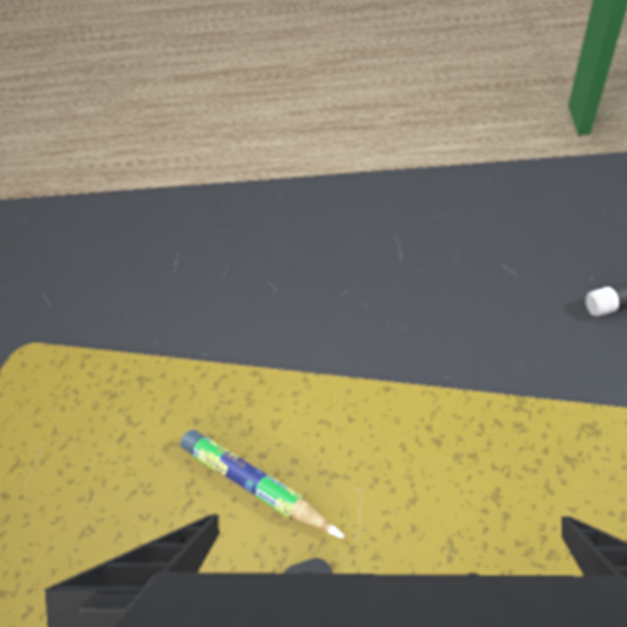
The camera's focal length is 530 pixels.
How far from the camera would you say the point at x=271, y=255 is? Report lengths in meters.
Its depth is about 0.384 meters.

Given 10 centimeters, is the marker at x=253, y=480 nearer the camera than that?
No.

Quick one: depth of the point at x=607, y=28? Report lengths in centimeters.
Estimated at 119.3 centimeters.

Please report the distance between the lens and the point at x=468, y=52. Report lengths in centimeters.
174.8 centimeters, roughly.

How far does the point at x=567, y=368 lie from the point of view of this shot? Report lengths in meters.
Somewhere near 0.290 meters.

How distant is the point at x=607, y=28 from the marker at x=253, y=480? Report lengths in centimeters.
About 138.6 centimeters.

